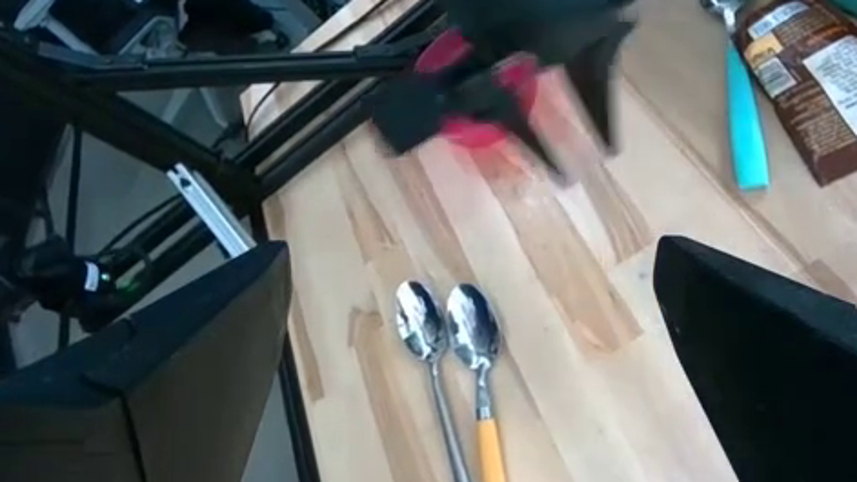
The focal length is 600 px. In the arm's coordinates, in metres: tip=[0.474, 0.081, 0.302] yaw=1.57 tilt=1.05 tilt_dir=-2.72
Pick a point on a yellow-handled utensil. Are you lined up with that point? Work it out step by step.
Yellow-handled utensil: pixel (475, 331)
Going straight down, the gripper lands at: (776, 446)
Offset right in the image ≈ -0.168 m
Offset up in the image ≈ 0.084 m
Image right, in the arm's axes = (cos(yaw), sin(yaw)) = (cos(1.57), sin(1.57)) = (0.001, 1.000)
Image up, in the arm's axes = (-sin(yaw), cos(yaw)) = (-1.000, 0.001)
Move = offset right * image right + offset up * image up = -0.168 * (0.001, 1.000) + 0.084 * (-1.000, 0.001) = (-0.084, -0.168) m
New position = tip + move = (0.474, 0.081) + (-0.084, -0.168) = (0.390, -0.087) m
Length of the move = sqrt((-0.084)^2 + (-0.168)^2) = 0.188 m
Lined up (within 0.02 m)? 0.188 >= 0.02, so no
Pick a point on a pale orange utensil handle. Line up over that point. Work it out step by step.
Pale orange utensil handle: pixel (492, 446)
Going straight down, the gripper lands at: (776, 446)
Offset right in the image ≈ -0.168 m
Offset up in the image ≈ 0.010 m
Image right, in the arm's axes = (cos(yaw), sin(yaw)) = (cos(1.57), sin(1.57)) = (0.001, 1.000)
Image up, in the arm's axes = (-sin(yaw), cos(yaw)) = (-1.000, 0.001)
Move = offset right * image right + offset up * image up = -0.168 * (0.001, 1.000) + 0.010 * (-1.000, 0.001) = (-0.010, -0.168) m
New position = tip + move = (0.474, 0.081) + (-0.010, -0.168) = (0.464, -0.087) m
Length of the move = sqrt((-0.010)^2 + (-0.168)^2) = 0.168 m
Lined up before the move (within 0.02 m)? 0.168 >= 0.02, so no
